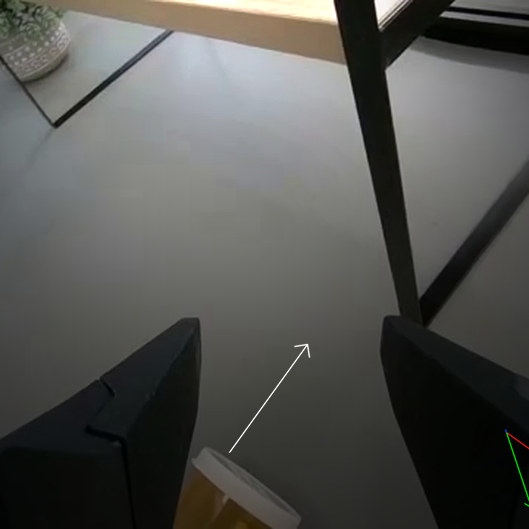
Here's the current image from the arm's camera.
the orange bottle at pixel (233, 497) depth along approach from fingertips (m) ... 0.036
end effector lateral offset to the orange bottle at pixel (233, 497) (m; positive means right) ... -0.019
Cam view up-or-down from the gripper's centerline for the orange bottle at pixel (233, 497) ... down
